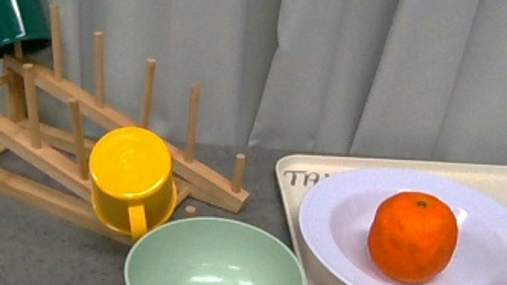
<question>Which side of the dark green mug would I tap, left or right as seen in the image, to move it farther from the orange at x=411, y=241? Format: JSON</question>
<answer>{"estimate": "right"}</answer>
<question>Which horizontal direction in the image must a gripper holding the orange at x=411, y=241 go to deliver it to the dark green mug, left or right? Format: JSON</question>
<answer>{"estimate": "left"}</answer>
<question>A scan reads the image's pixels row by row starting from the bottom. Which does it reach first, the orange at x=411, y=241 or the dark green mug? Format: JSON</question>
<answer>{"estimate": "the orange"}</answer>
